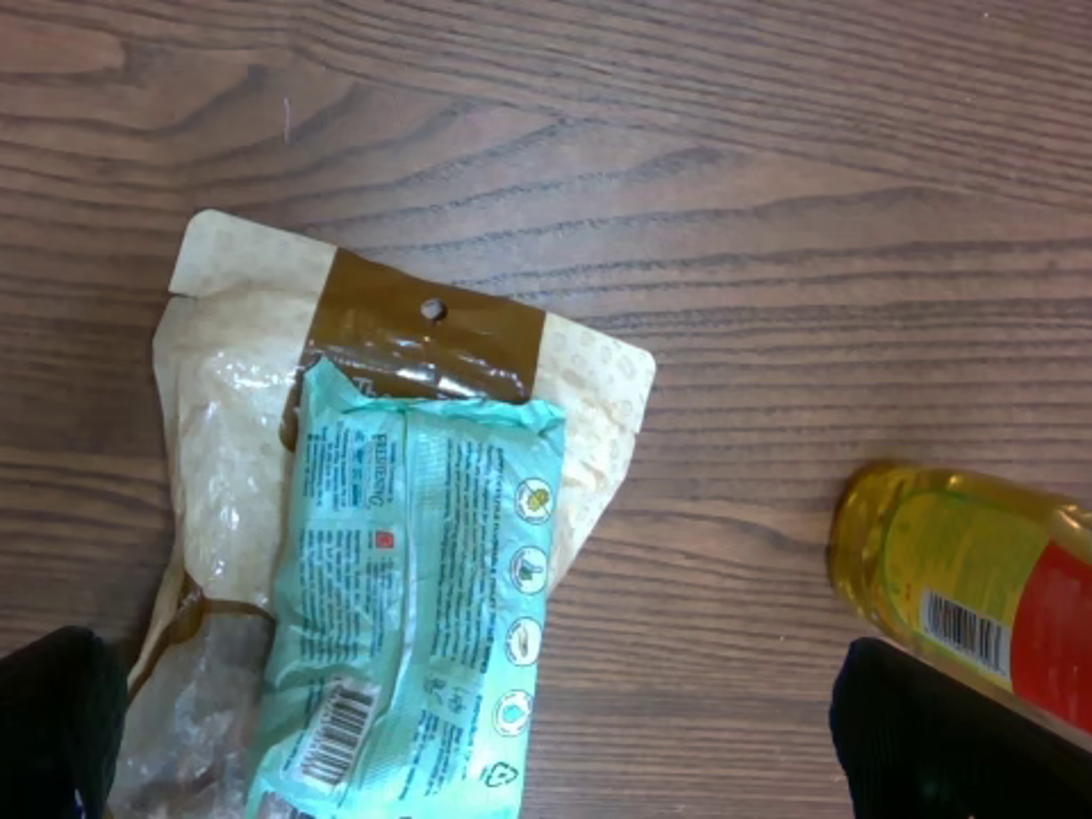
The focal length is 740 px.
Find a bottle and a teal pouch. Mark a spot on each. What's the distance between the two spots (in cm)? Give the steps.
Bottle: pixel (983, 569), depth ≈ 21.3 cm
Teal pouch: pixel (412, 565), depth ≈ 20.1 cm
Gap in the image plane ≈ 16.5 cm
Depth gap = 21.3 − 20.1 = 1.2 cm
Total distance = √(gap in the image plane² + depth gap²) = √(16.5² + 1.2²) = 16.5 cm
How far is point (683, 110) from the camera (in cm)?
24.1
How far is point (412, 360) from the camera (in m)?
0.220
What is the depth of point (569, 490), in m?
0.238
